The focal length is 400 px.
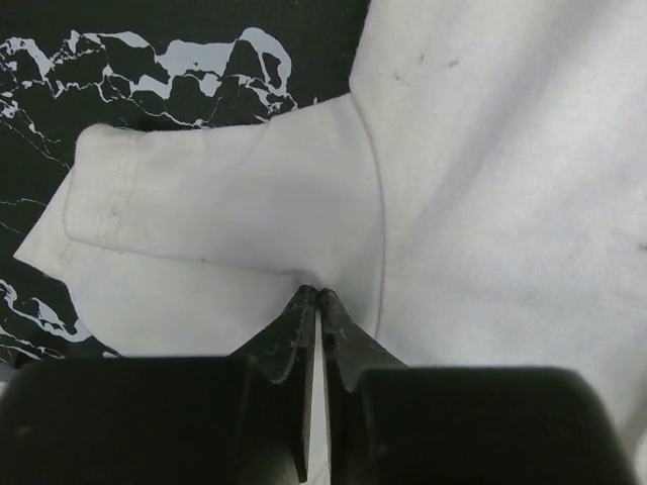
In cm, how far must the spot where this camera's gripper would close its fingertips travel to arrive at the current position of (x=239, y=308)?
4.1

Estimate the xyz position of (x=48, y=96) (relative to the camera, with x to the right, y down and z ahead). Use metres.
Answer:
(-0.114, -0.062, 0.161)

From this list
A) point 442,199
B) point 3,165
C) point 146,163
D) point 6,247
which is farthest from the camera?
point 6,247

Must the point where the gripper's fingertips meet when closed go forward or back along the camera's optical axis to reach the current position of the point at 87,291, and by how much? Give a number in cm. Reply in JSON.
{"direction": "forward", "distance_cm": 4.3}

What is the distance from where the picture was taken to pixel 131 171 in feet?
0.479

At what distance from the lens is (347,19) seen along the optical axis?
0.113 m

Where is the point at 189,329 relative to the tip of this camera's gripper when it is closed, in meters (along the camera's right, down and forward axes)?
(-0.061, 0.020, 0.034)

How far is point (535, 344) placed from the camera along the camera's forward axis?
0.129m

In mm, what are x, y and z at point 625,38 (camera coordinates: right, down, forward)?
(70, -48, 91)

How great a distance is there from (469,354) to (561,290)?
0.037 metres

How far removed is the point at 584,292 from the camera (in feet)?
0.386

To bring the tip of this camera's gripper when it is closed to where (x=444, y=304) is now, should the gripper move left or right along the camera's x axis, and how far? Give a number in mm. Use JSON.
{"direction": "right", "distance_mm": 42}

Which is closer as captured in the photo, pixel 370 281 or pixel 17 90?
pixel 370 281

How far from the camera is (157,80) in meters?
0.141

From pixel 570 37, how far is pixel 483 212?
48mm

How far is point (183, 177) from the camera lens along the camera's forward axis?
0.144 metres

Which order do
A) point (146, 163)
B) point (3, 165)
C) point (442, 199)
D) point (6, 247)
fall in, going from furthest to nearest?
point (6, 247)
point (3, 165)
point (146, 163)
point (442, 199)

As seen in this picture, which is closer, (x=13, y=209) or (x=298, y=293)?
(x=298, y=293)

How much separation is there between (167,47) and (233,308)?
10.3cm

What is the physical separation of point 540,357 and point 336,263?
0.075m

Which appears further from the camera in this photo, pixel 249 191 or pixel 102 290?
pixel 102 290

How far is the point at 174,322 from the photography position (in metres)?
0.184

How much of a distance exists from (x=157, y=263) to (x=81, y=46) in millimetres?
88

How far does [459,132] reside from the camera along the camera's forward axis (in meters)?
0.111

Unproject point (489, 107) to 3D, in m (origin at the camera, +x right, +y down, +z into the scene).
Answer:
(0.045, -0.038, 0.106)

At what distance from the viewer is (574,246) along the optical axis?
0.114 metres

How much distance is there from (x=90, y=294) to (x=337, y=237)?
136 millimetres
